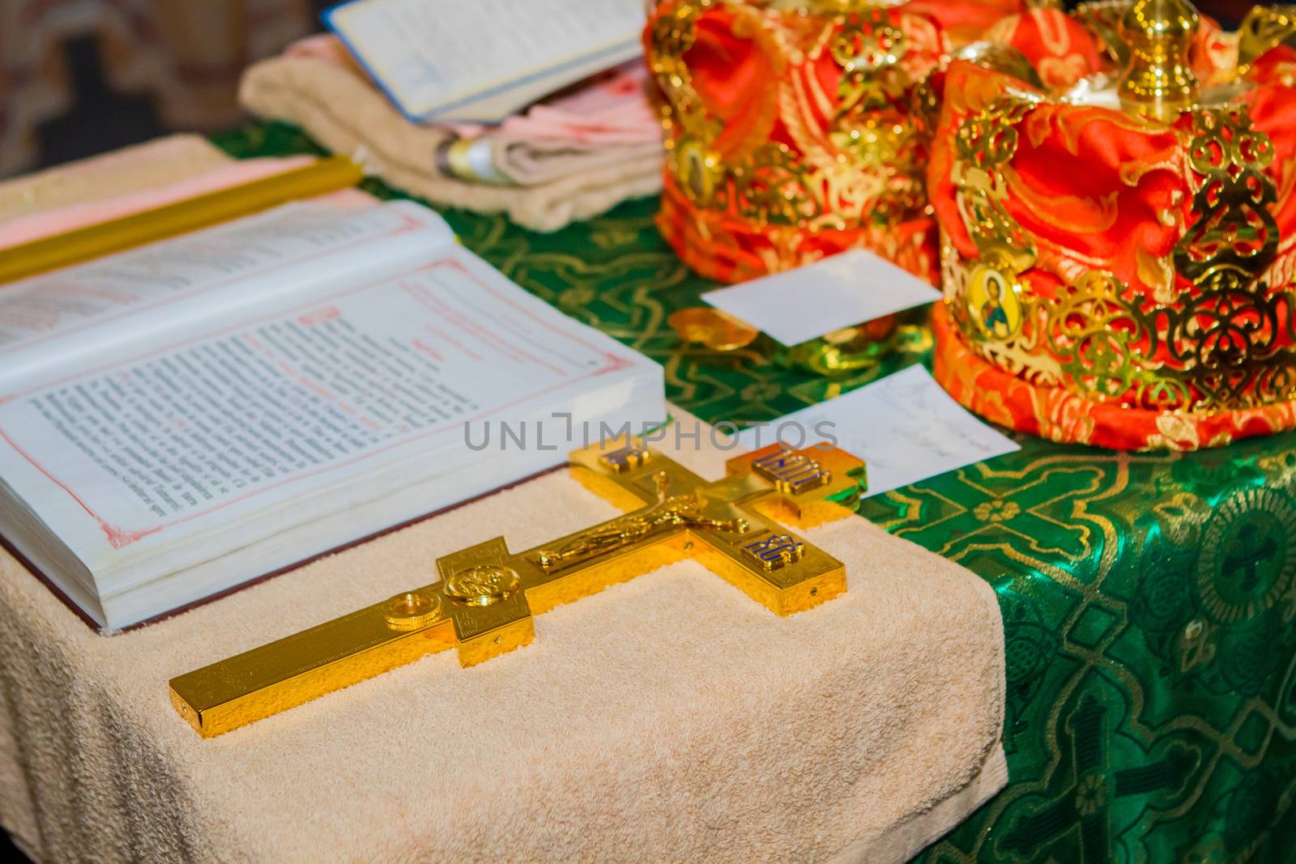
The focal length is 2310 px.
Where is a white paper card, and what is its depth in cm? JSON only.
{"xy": [893, 430], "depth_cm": 107.8}
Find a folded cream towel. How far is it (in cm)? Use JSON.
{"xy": [423, 149], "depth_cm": 138.8}
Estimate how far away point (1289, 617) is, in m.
1.055
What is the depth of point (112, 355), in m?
1.116
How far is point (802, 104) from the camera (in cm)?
115.3
